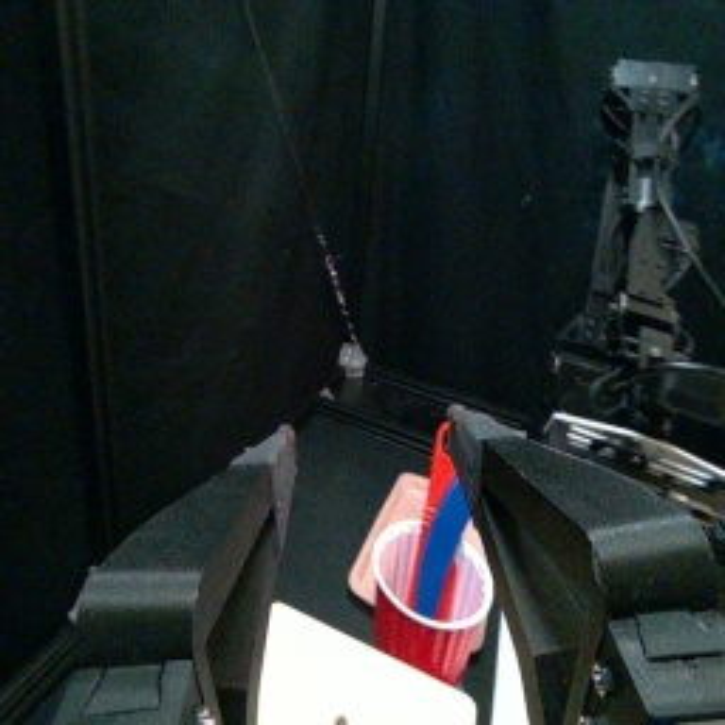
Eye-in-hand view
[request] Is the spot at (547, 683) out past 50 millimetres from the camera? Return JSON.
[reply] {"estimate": true}
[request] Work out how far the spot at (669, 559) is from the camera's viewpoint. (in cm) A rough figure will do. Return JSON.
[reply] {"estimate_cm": 7}
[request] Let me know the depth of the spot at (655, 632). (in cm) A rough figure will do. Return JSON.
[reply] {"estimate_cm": 7}
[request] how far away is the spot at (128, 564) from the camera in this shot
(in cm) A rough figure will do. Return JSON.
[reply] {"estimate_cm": 8}
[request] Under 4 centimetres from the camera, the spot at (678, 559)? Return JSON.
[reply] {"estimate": false}
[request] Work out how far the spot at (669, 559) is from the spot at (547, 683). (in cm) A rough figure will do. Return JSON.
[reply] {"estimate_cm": 4}
